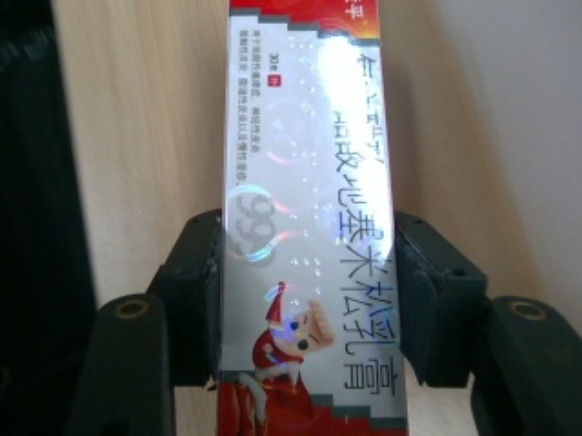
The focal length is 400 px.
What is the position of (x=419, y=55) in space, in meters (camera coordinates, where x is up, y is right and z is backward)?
(0.070, 0.055, -0.172)

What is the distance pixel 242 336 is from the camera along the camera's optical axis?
0.267 ft

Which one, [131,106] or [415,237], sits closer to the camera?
[415,237]

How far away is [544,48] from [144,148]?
0.176 metres

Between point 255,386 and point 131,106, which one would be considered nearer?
point 255,386

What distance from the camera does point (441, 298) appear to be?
0.071 meters

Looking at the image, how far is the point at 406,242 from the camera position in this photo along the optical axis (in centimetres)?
8.4

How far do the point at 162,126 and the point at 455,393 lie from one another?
14.3 centimetres

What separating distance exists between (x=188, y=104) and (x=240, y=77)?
6.9 centimetres

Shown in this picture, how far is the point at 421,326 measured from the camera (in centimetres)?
7.6

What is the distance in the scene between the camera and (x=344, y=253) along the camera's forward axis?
87 millimetres

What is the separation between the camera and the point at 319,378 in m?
0.079

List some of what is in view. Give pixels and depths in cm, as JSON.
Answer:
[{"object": "narrow box", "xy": [308, 237], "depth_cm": 8.8}]

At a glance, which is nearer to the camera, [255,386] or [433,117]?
[255,386]

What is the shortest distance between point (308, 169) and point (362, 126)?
0.017m

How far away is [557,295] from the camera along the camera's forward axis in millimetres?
150

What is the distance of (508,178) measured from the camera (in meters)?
0.160

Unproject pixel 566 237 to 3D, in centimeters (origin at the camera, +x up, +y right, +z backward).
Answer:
(-0.7, 10.4, -15.4)
